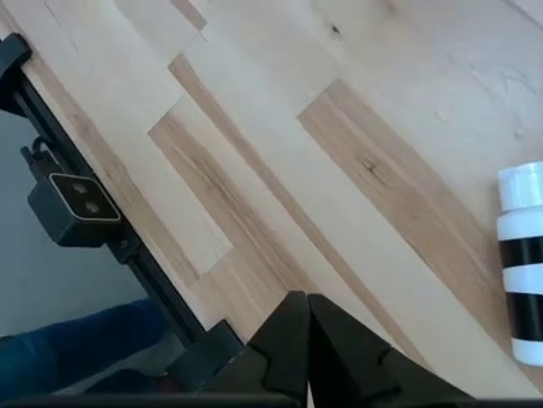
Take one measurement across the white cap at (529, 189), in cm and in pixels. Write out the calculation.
Real size ≈ 2.1 cm
Opposite edges: (526, 164), (531, 206)
Size in pixels = √((531 − 526)² + (206 − 164)²) = 42 px
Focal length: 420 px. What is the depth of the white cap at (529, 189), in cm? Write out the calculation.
Distance from the camera = focal length × real size ÷ size in pixels = 420 × 2.1 ÷ 42 = 21.0 cm
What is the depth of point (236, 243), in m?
0.290
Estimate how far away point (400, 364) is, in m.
0.068
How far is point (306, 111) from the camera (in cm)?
27.7
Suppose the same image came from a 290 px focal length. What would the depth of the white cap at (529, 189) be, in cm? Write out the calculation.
Distance from the camera = focal length × real size ÷ size in pixels = 290 × 2.1 ÷ 42 = 14.5 cm
